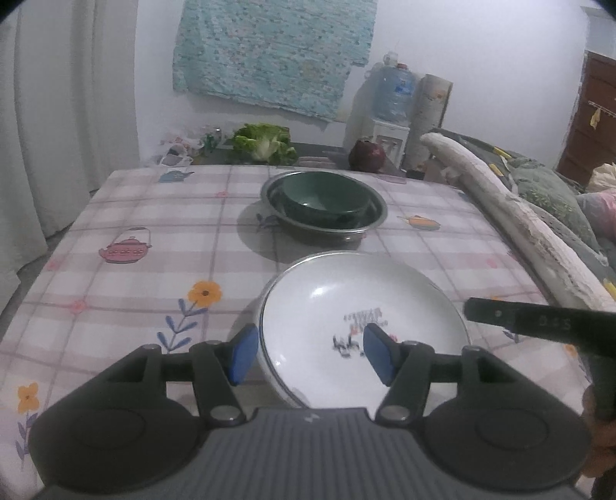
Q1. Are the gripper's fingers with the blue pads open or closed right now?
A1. The gripper is open.

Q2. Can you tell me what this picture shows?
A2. A black gripper with blue finger pads reaches over a table with a patterned cloth, where a white oval tub and a green bowl inside a metal bowl sit in a home-like room.

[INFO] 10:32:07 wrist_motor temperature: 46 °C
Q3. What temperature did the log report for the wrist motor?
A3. The log reported a wrist motor temperature of 46 °C.

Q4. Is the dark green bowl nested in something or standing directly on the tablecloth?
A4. The dark green bowl is nested in a metal bowl.

Q5. Quick one: depth of the green bowl seen at <325, 198>? In centimetres, please.
A5. 41.8 cm

